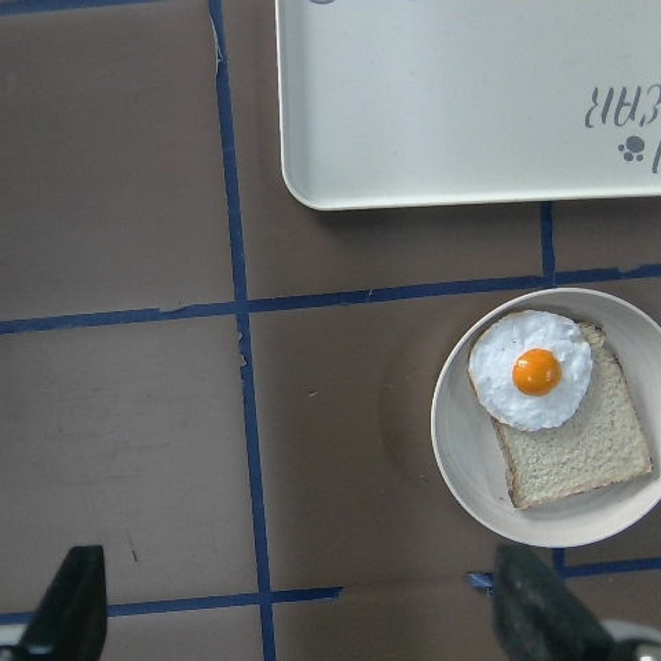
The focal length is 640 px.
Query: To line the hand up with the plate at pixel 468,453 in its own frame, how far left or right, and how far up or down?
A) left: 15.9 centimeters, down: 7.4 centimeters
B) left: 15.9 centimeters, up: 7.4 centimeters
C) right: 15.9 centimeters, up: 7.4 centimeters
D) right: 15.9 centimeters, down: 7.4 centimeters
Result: D
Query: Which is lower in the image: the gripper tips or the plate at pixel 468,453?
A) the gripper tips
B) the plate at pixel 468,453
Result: A
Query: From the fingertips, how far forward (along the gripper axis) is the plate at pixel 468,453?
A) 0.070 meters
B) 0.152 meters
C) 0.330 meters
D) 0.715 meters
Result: C
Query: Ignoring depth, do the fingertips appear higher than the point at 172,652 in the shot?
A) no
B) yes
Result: B
